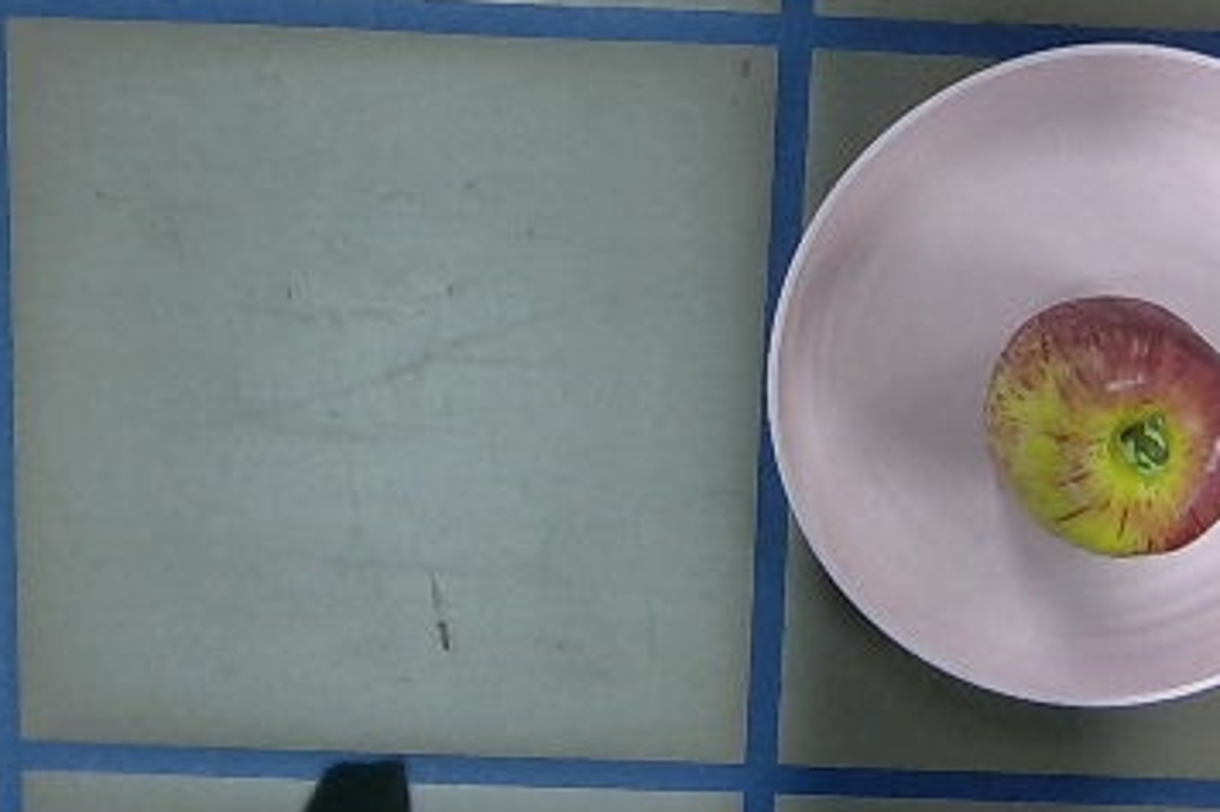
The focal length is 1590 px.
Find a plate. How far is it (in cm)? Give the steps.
Position in the image: (892, 385)
Edges: (1106, 46), (1106, 707)
Apparent span = 707 − 46 = 661 px
Actual span ≈ 20.0 cm
Depth = focal length × actual span ÷ apparent span = 1590 × 20.0 ÷ 661 = 48.1 cm
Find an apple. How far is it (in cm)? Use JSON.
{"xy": [1122, 429], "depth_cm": 42.0}
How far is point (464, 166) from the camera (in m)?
0.483
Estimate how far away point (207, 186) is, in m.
0.482
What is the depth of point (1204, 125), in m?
0.472
